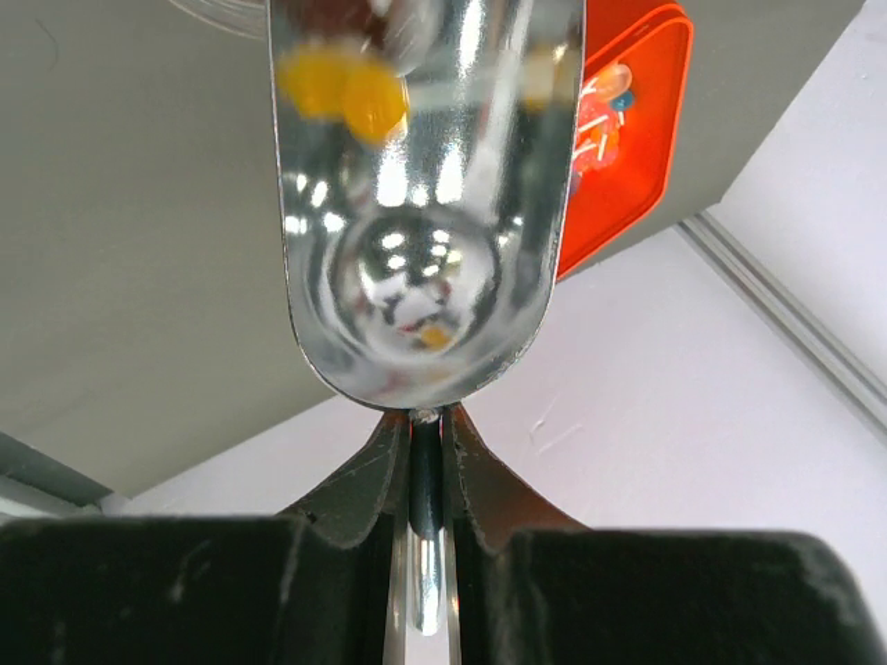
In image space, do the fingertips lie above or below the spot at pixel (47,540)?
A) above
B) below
A)
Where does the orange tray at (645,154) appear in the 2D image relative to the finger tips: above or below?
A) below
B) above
B)
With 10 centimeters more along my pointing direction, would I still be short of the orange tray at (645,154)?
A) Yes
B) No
A)
